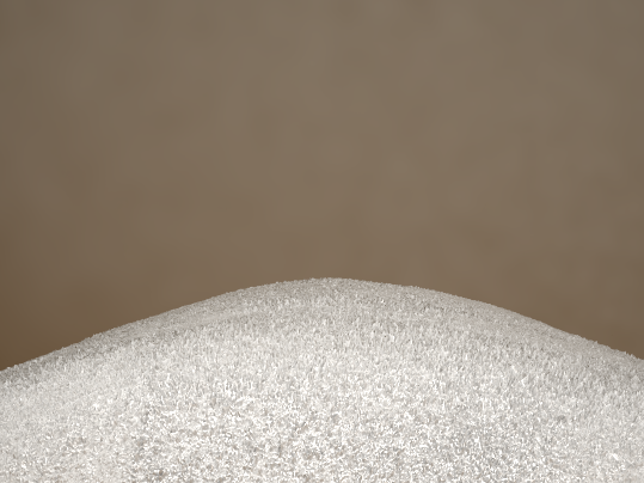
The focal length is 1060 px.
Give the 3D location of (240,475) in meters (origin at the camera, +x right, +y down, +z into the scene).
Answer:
(-0.03, 0.08, 0.37)

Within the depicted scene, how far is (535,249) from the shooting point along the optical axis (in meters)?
3.09

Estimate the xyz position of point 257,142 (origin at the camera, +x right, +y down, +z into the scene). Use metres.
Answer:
(-0.19, -0.29, 3.11)

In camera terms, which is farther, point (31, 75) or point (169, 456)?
point (31, 75)

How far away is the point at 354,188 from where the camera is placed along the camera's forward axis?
3100 mm

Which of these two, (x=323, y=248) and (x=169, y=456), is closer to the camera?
(x=169, y=456)

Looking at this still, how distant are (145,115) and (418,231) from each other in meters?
0.88

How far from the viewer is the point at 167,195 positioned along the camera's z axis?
3116 millimetres

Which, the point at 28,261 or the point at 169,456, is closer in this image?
the point at 169,456

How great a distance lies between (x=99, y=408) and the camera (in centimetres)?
39

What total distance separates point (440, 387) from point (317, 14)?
2.80m

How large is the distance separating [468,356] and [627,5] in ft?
9.44

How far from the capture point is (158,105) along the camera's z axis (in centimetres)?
311

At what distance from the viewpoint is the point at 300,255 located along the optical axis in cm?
311

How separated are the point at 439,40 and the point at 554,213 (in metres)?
0.60

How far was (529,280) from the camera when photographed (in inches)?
122

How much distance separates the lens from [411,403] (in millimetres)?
387

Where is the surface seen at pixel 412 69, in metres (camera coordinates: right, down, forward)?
(0.27, -0.50, 3.09)

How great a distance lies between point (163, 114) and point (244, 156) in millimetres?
275

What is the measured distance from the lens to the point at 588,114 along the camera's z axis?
3.08 m

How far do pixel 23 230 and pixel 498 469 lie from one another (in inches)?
115
